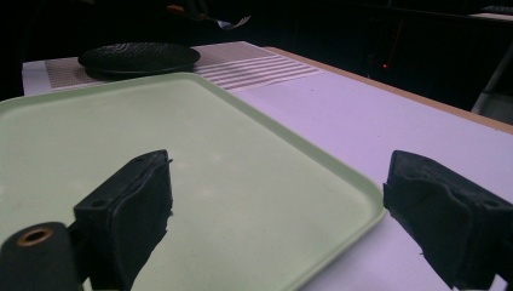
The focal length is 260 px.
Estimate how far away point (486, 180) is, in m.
0.263
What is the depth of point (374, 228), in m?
0.201
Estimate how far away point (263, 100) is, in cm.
40.1
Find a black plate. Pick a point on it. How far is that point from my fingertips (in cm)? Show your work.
Where the fingertips would meet: at (276, 160), depth ≈ 11.2 cm
Black plate: at (131, 58), depth ≈ 51.4 cm
Ahead = object depth - fingertip depth = 51.4 - 11.2 = 40.2 cm
Right of the fingertips ≈ -25.4 cm
Down from the fingertips ≈ -17.6 cm
Total distance = sqrt(ahead^2 + right^2 + down^2) = sqrt(40.2^2 + (-25.4)^2 + (-17.6)^2) = 50.7 cm
